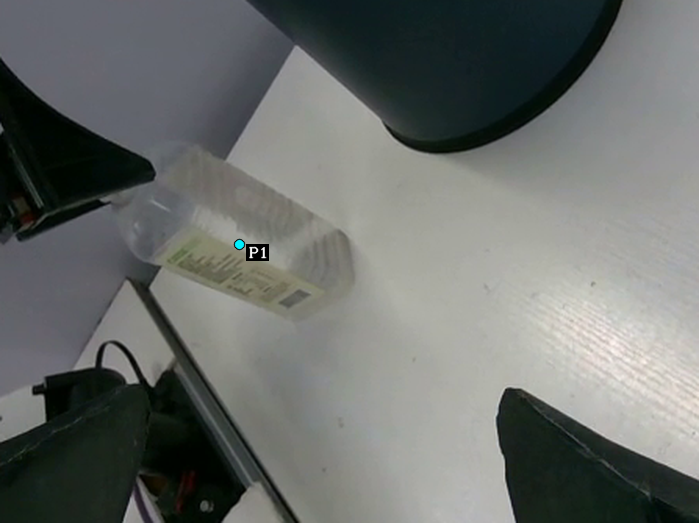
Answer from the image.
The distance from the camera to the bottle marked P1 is 45.9 centimetres.
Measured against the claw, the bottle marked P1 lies left.
